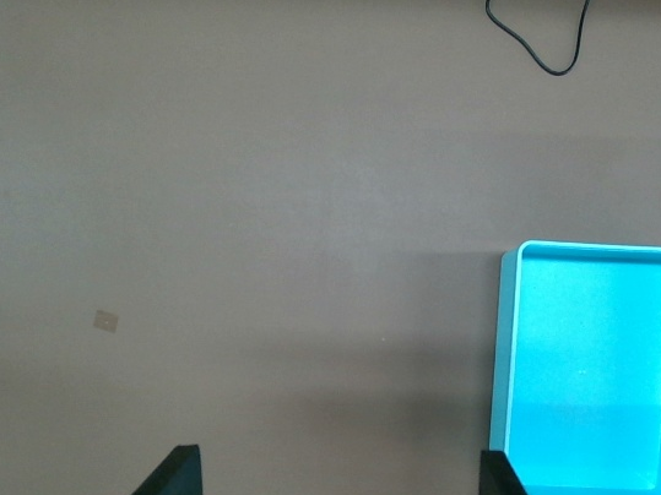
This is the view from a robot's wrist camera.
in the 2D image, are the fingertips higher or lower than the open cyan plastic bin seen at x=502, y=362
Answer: Lower.
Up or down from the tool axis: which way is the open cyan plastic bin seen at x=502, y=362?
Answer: Down.
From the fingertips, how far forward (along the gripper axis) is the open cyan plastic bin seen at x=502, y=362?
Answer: Roughly 15.1 inches.
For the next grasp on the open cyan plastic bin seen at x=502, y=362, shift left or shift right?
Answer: Right.
